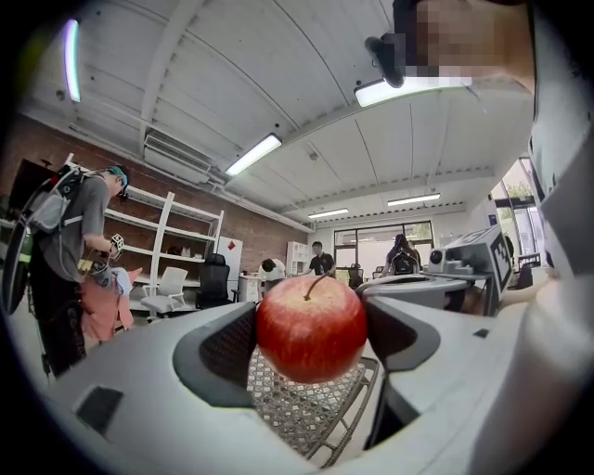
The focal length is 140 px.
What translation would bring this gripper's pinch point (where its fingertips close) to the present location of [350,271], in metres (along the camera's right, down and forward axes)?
(1.395, 1.090, 3.978)

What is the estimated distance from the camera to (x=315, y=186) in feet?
9.445

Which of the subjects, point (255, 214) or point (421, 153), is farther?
point (255, 214)

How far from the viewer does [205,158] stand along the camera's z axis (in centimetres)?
186.7

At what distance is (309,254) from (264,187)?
2.917 m

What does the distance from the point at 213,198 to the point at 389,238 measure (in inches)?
189.47

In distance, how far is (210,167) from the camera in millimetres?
1963

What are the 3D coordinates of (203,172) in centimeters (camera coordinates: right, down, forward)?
(-169.9, -105.0, 192.7)

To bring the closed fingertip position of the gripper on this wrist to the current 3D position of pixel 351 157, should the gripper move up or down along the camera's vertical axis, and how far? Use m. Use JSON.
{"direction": "up", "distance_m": 1.245}

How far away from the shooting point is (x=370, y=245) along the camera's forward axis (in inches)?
164.35

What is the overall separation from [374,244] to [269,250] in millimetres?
3210

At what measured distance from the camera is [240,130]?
1499 mm

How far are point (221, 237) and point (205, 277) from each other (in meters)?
0.831

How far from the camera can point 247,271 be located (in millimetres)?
3207

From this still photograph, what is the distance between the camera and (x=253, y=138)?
1.659 meters

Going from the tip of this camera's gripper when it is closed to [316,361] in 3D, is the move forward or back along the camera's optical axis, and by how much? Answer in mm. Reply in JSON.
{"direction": "back", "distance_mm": 40}

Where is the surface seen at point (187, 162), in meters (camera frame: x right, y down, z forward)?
(-1.840, -1.130, 1.668)

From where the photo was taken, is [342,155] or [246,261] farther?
[246,261]

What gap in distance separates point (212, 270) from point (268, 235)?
2212mm

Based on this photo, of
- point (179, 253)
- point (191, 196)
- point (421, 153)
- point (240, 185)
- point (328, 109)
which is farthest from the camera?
point (240, 185)

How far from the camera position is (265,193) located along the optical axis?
3237 mm

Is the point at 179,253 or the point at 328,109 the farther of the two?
the point at 179,253

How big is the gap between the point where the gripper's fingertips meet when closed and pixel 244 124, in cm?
209.6

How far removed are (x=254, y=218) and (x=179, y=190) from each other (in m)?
1.877

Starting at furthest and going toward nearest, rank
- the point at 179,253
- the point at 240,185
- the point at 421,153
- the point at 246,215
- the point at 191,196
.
the point at 246,215 → the point at 240,185 → the point at 191,196 → the point at 179,253 → the point at 421,153

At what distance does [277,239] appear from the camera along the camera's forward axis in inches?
165.35

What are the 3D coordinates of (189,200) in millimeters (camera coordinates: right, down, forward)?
(-2232, -652, 2216)
